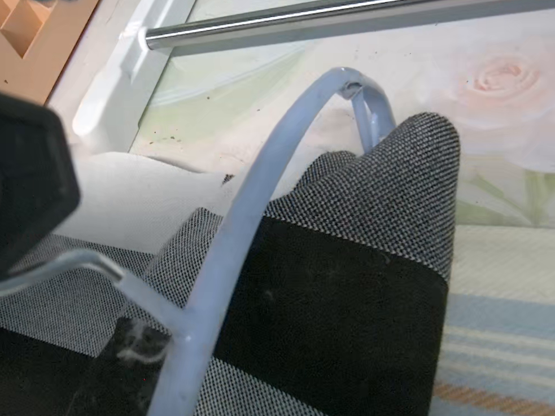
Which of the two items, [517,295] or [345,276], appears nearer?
[345,276]

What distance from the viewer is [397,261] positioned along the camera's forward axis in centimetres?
18.5

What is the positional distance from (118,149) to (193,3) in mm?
197

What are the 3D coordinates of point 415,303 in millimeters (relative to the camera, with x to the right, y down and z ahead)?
(59, 41, 180)

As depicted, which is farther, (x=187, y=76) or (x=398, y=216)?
(x=187, y=76)

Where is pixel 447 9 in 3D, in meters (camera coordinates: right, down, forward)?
(0.124, -0.139, 0.346)

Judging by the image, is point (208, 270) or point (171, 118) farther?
point (171, 118)

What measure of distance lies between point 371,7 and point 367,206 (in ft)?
0.675

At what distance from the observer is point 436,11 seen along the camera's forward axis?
34.8 cm

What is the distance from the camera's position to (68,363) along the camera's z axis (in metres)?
0.218

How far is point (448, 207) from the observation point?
0.662 feet

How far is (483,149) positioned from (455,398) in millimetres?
146

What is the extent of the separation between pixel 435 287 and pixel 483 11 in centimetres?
23.6

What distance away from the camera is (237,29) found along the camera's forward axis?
368mm

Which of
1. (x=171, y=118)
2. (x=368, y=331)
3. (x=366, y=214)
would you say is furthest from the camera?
(x=171, y=118)

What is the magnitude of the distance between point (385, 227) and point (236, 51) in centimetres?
26.2

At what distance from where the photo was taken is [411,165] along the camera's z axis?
199 mm

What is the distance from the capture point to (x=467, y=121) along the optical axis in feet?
0.932

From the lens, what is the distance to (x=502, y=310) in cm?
21.2

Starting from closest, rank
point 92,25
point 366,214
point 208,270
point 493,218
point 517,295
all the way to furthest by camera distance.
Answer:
point 208,270 < point 366,214 < point 517,295 < point 493,218 < point 92,25

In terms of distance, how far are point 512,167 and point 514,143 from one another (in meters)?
0.017

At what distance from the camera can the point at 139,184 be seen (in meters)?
0.279

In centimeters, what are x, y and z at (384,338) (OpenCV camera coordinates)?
(4.5, 5.3, 17.2)
